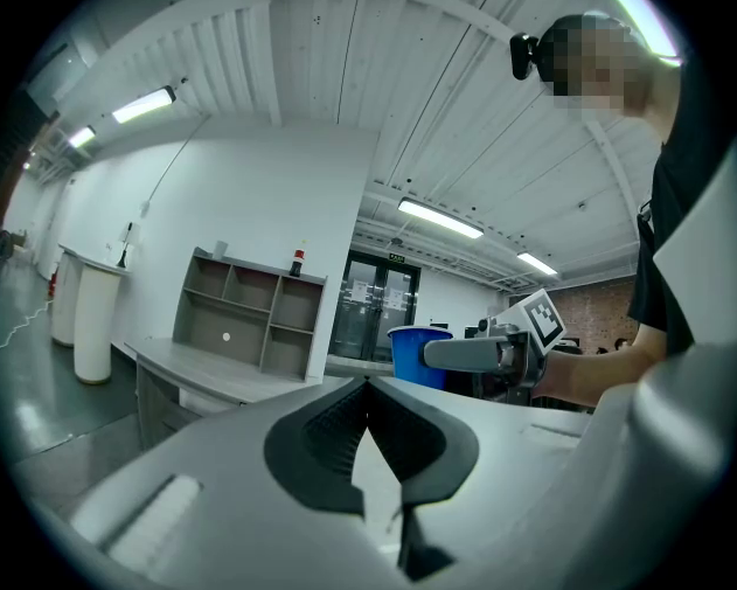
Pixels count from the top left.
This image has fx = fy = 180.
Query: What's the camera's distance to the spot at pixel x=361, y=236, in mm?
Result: About 3710 mm.
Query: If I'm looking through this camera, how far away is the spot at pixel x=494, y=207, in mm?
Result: About 2031 mm from the camera.
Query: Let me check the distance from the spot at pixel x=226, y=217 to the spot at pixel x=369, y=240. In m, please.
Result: approx 2.993 m
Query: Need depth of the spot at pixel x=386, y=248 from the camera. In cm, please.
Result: Roughly 372.5 cm from the viewpoint.
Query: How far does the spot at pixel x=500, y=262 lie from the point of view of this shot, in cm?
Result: I'd say 344.3 cm.
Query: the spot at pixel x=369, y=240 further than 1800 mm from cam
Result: yes
